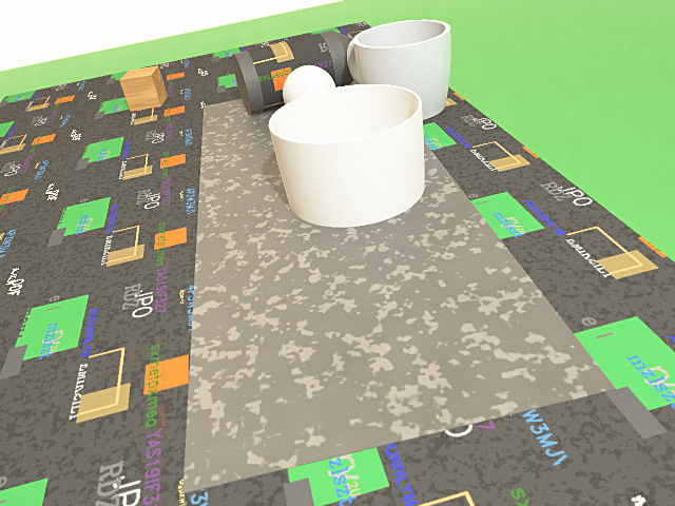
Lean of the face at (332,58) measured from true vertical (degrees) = 22
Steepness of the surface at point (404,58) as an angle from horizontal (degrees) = 89
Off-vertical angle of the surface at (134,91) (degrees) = 0
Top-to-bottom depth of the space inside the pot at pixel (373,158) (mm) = 64
